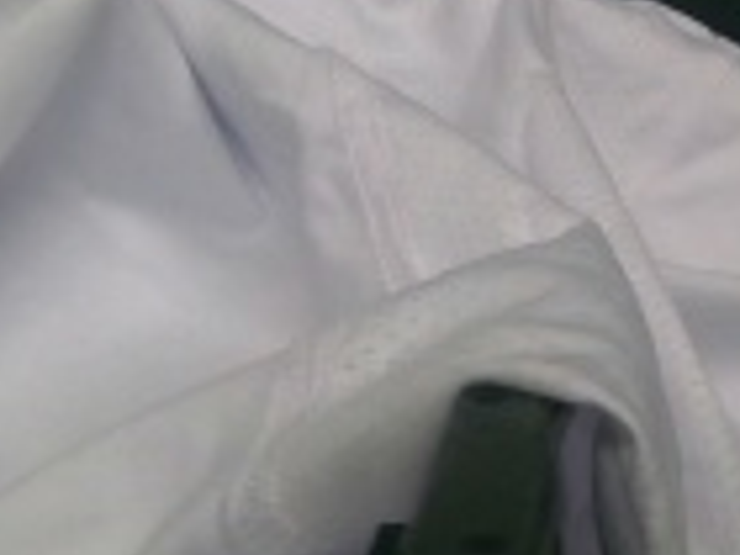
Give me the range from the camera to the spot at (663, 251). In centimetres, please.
Close to 22.0 centimetres.
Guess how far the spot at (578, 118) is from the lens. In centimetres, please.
23.7 centimetres from the camera.
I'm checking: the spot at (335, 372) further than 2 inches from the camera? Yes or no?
yes
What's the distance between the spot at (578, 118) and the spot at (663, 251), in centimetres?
It's about 3.5 centimetres.
